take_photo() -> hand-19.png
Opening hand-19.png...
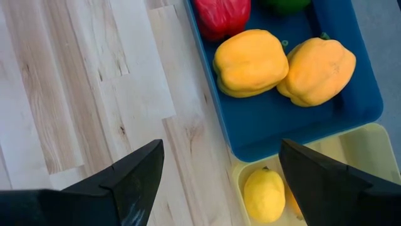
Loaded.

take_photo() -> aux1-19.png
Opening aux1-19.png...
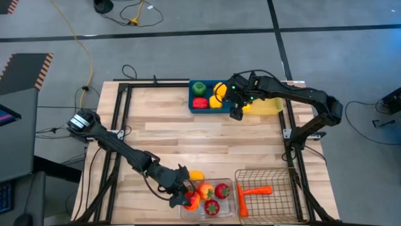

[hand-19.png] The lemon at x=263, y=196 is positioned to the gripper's right.
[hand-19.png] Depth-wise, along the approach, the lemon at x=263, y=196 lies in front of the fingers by 3.6 inches.
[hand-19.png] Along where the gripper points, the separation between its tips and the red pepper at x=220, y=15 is 6.0 inches.
